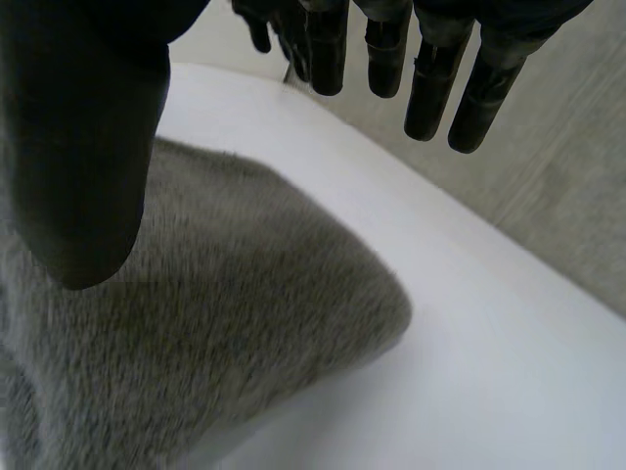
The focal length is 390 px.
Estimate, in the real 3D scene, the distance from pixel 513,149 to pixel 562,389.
Looks like 14.5 in.
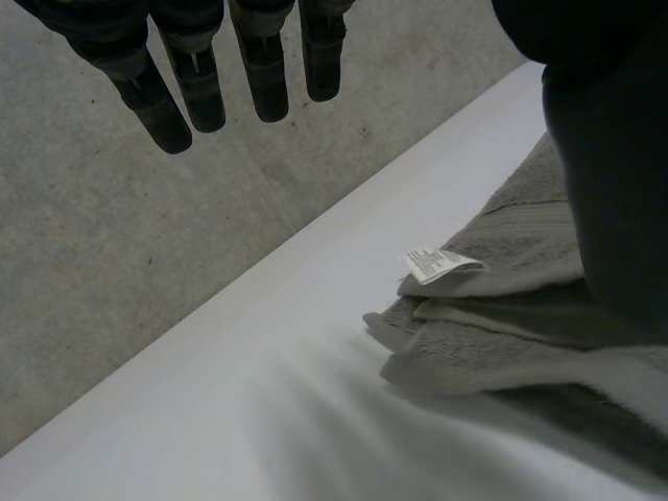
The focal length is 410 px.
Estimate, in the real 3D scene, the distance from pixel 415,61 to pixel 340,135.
Looks like 8.7 in.
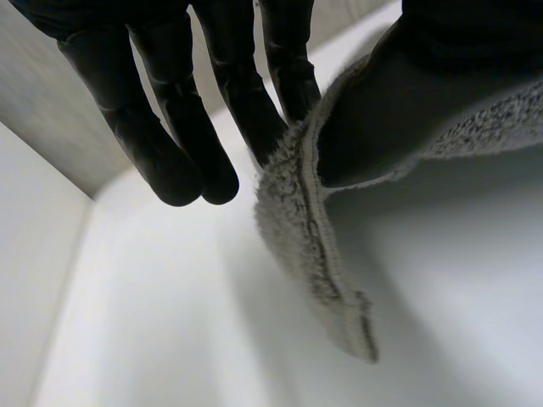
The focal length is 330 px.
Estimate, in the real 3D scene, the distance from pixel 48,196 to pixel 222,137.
Looks like 11.0 in.
